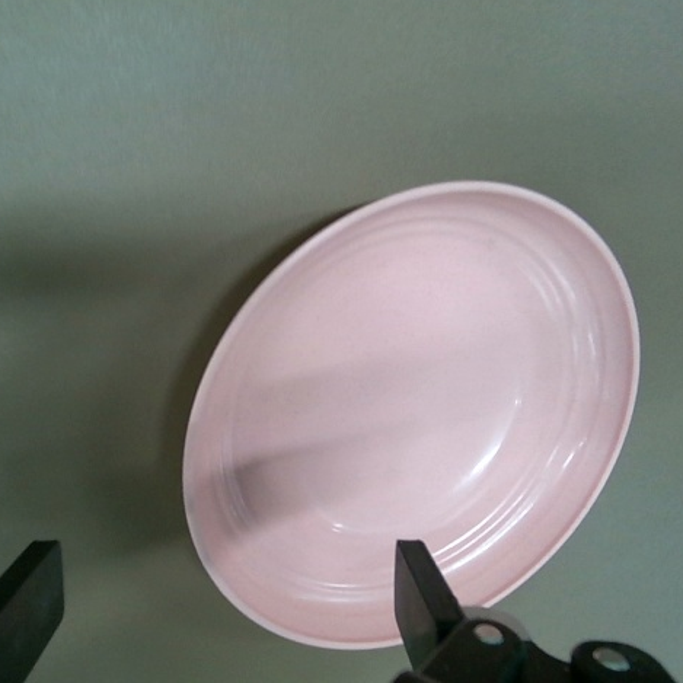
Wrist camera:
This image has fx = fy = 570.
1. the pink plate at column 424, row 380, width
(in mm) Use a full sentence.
The span of the pink plate at column 424, row 380 from edge to edge is 190 mm.
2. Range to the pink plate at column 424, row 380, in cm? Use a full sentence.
The distance from the camera to the pink plate at column 424, row 380 is 23.4 cm.
